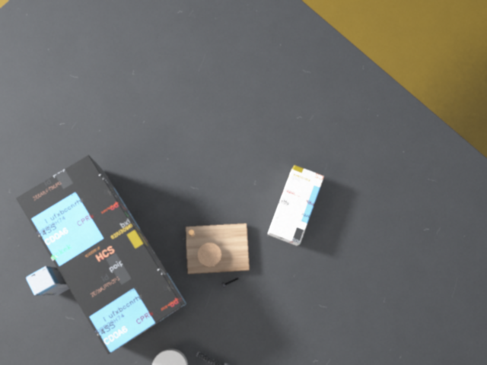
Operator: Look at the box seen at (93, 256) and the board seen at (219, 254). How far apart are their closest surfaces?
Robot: 0.024m
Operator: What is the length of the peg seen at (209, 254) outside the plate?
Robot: 0.010m
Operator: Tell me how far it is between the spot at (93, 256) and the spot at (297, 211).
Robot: 0.283m
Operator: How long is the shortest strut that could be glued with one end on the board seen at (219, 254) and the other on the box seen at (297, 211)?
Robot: 0.030m
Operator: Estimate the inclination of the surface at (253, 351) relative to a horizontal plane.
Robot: 0 deg
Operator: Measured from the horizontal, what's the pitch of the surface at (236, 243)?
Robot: 0 deg
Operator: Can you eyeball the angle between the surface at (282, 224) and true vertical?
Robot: 90 deg
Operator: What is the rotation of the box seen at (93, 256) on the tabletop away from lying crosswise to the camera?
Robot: 57 deg
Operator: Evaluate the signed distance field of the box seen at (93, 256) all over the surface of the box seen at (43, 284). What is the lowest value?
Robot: 0.008m
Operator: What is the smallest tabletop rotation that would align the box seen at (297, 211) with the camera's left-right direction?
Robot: 69 deg
